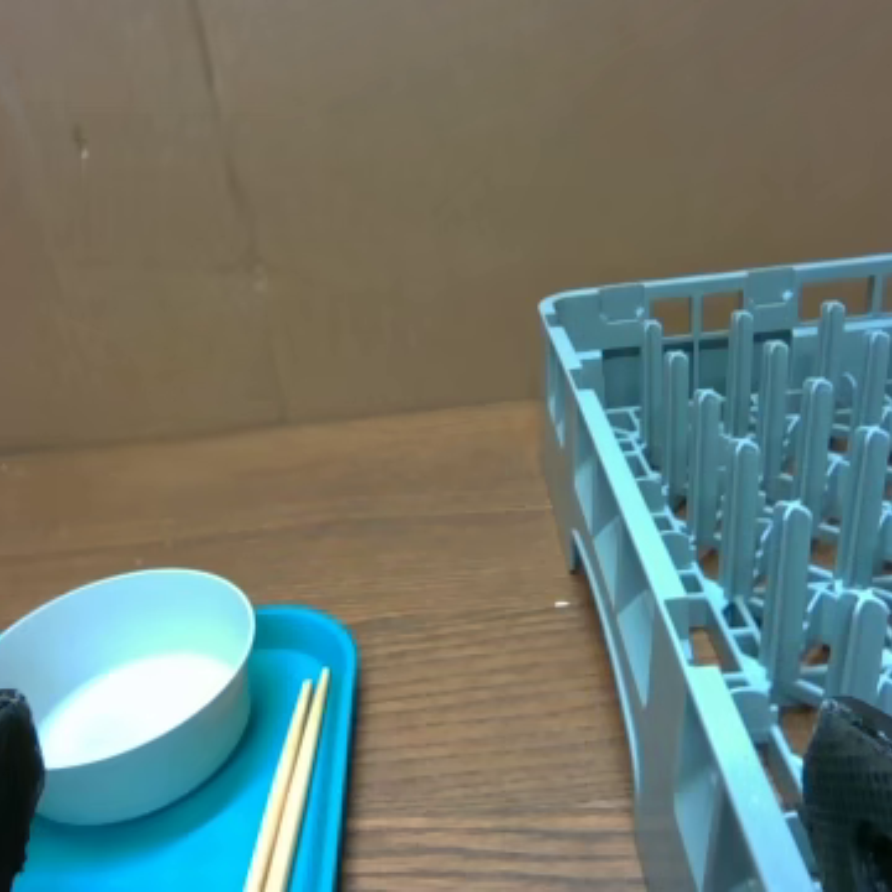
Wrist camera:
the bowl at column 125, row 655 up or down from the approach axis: down
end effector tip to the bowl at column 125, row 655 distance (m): 0.319
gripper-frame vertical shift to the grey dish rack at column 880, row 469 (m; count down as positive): 0.076
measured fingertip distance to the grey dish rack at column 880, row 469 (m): 0.303
